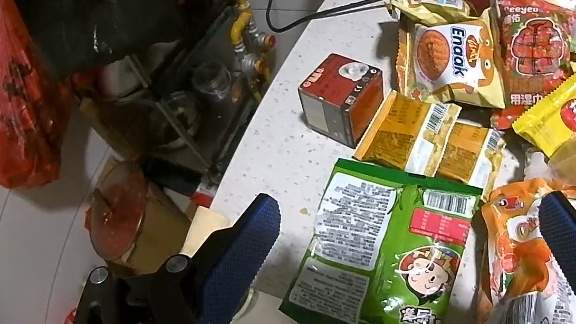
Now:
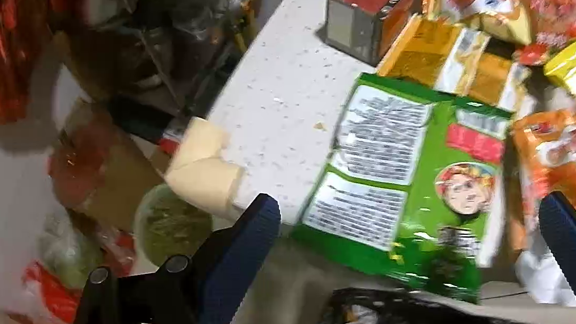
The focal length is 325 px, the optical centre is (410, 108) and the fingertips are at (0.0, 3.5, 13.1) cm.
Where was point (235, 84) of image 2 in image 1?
[232, 173]
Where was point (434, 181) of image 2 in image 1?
[397, 266]
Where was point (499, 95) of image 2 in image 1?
[471, 169]
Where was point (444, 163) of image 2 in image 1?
[407, 249]
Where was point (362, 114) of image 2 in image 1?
[337, 202]
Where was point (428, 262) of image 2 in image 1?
out of view
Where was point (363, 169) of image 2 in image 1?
[336, 254]
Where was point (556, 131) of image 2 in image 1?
[522, 206]
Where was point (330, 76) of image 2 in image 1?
[314, 161]
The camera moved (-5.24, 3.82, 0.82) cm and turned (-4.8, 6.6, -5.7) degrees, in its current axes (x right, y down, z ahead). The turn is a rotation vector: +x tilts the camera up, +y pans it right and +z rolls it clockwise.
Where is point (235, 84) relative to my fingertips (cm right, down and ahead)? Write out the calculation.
Same point in image 1: (232, 173)
Lens distortion: too large to triangulate
Depth ≈ 22.8 cm
Right of the camera ≈ -13.7 cm
Down from the camera ≈ -1.9 cm
From the fingertips = (right, down, depth) - fingertips = (-13.7, -1.9, 22.8) - (0.0, 3.5, 13.1) = (-13.7, -5.4, 9.7) cm
Between the fingers? no
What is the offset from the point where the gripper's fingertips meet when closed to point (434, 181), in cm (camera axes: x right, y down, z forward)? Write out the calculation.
Same point in image 1: (397, 266)
Lens distortion: significant, but it mostly cancels in the depth
Corrected for the turn = (397, 266) rotated by (4.8, -6.6, 5.7) degrees = (346, 232)
Shift in x = 346 - 434 = -88 px
Pixels from centre = 346 - 410 = -64 px
Depth = (focal length × move right - pixels from centre × move ahead) / shift = (325 × (-5.24) - (-64) × 0.82) / (-88) = (-1703 - (-52.48)) / (-88) = -1650.52 / (-88) = 18.8 cm
Right of the camera = (x - centre x) × depth / focal length = (434 - 410) × 18.8 / 325 = 1.4 cm
Down from the camera = (y - centre y) × depth / focal length = (181 - 108) × 18.8 / 325 = 4.2 cm
From the fingertips = (right, down, depth) - fingertips = (1.4, 4.2, 18.8) - (0.0, 3.5, 13.1) = (1.4, 0.7, 5.7) cm
Between the fingers? no
